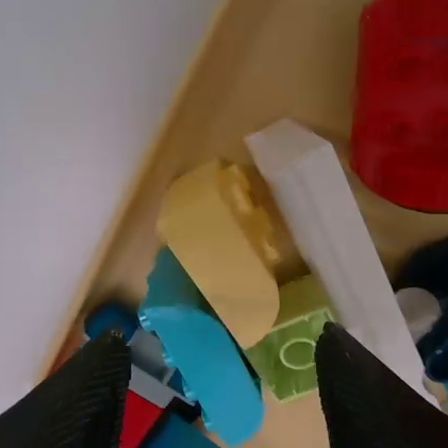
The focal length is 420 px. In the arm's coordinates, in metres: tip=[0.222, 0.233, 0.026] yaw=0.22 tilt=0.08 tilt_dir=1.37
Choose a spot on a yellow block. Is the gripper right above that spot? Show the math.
Yellow block: at (212, 254)
Spot straight below the gripper: (218, 294)
Offset right in the picture ~ -0.001 m
Offset up in the picture ~ 0.013 m
Picture right, in the arm's axes = (cos(yaw), sin(yaw)) = (cos(0.22), sin(0.22)) = (0.976, 0.218)
Picture up, in the arm's axes = (-sin(yaw), cos(yaw)) = (-0.218, 0.976)
Move = offset right * picture right + offset up * picture up = -0.001 * (0.976, 0.218) + 0.013 * (-0.218, 0.976) = (-0.004, 0.012) m
Target = tip + move = (0.222, 0.233) + (-0.004, 0.012) = (0.218, 0.245) m
Length of the move = sqrt((-0.004)**2 + 0.012**2) = 0.013 m
Lined up (within 0.02 m)? 0.013 < 0.02, so yes
